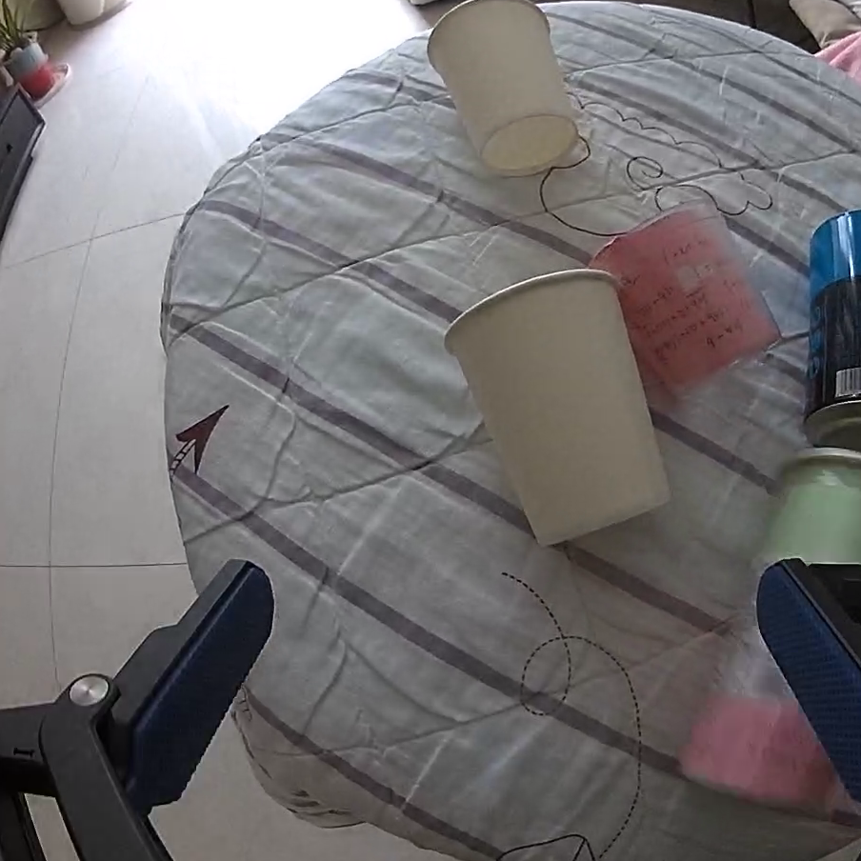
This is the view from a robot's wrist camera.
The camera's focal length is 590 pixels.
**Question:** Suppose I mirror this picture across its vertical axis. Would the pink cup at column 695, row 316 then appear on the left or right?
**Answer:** left

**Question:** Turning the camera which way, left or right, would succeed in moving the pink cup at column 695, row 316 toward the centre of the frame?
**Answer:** right

